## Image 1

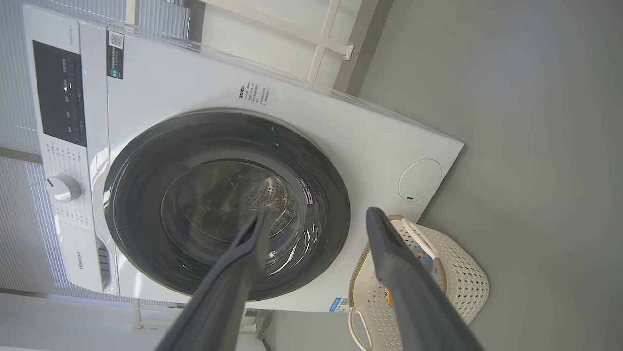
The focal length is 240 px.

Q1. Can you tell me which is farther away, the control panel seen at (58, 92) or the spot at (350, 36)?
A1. The spot at (350, 36) is the farther one.

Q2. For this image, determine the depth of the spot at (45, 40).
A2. Looks like 33.5 cm.

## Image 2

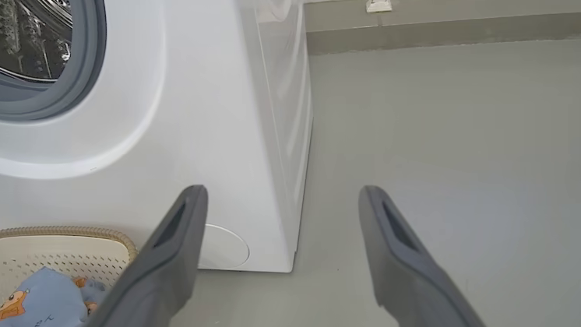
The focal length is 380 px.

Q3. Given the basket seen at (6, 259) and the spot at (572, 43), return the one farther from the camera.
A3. Probably the spot at (572, 43).

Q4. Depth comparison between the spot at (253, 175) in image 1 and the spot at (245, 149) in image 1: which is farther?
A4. The spot at (253, 175) in image 1 is further away.

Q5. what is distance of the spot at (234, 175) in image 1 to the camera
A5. About 51.2 cm from the camera.

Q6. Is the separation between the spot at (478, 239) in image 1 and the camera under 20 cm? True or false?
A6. false

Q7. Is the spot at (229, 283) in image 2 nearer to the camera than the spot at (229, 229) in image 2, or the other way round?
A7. The spot at (229, 229) in image 2, it seems.

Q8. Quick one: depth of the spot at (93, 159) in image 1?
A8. About 42.0 cm.

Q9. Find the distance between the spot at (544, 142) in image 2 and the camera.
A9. Somewhere near 73.3 cm.

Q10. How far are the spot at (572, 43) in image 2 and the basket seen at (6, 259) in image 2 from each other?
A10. Around 130.5 cm.

